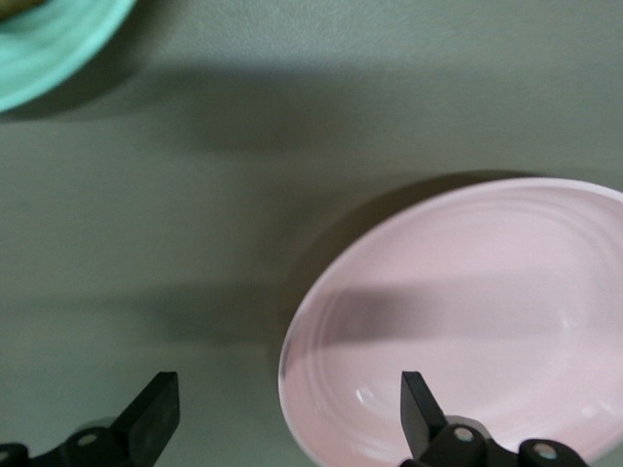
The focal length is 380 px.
Operator: For horizontal alignment with the stationary gripper, must the pink plate near (485,289) be moved to the left?
Robot: Yes.
Operator: right or left: where does the blue plate near (49,41) have to go to get to the pink plate near (485,289)?
Robot: Right.
Operator: Should the blue plate near (49,41) go down or up in the frame in order to reach the pink plate near (485,289)?
Robot: Down.
